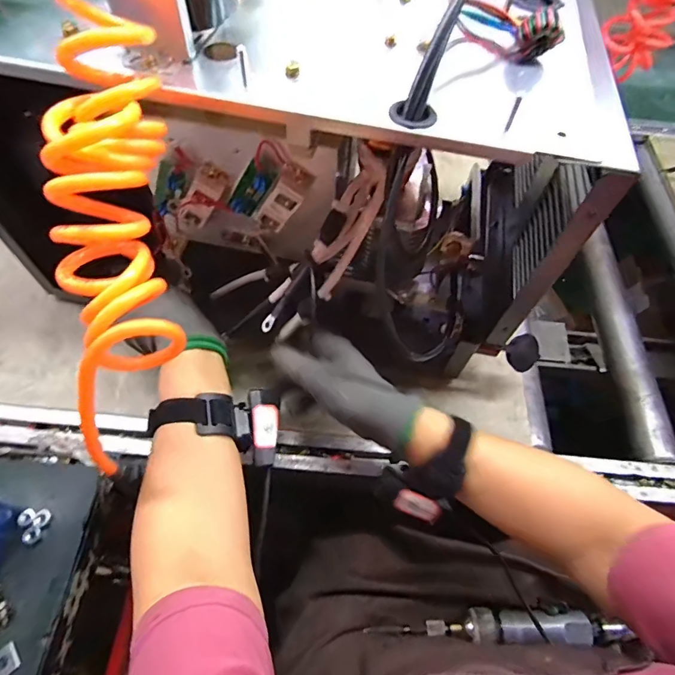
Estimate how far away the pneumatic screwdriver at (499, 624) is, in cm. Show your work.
Edge pixels: (364, 629), (635, 635)
True span across the line of sight ≈ 30.3 cm
Span in the image = sqrt((635 - 364)^2 + (635 - 629)^2) = 271 px
Focal length ≈ 430 px
Depth = focal length * true span / span in the image = 430 * 30.3 / 271 = 48.1 cm
